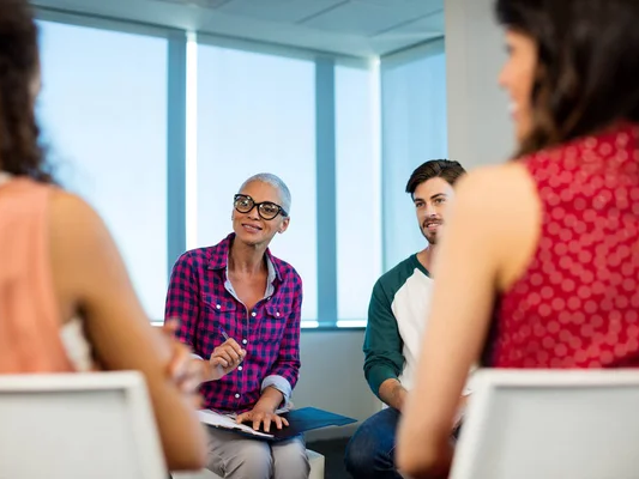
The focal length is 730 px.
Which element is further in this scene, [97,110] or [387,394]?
[97,110]

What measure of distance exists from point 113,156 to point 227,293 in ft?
7.02

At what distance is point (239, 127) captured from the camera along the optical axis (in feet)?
16.4

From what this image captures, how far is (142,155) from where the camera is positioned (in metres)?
4.65

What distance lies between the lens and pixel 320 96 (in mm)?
5359

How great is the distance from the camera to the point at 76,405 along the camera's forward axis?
2.64 feet

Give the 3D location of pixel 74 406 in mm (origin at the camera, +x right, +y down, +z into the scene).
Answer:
(-271, 185, 805)

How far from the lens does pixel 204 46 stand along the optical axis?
4.92 meters

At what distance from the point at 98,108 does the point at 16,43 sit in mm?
3723

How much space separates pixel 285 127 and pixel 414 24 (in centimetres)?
113

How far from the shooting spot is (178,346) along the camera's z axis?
1.00 m

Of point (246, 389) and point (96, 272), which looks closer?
point (96, 272)

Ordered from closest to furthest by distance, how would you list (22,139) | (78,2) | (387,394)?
1. (22,139)
2. (387,394)
3. (78,2)

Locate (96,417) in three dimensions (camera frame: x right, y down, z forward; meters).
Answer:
(-0.25, 0.20, 0.82)

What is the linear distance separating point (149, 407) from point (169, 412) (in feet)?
0.40

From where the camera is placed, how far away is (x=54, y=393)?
2.59 feet

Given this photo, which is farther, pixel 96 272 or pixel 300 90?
pixel 300 90

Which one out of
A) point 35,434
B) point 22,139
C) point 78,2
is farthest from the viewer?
point 78,2

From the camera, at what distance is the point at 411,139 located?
5266mm

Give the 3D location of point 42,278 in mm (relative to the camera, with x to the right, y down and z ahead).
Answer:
(-329, 46, 862)

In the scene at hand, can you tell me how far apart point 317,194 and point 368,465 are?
2.93m

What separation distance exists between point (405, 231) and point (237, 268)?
2.60 metres

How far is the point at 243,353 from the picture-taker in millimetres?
2394
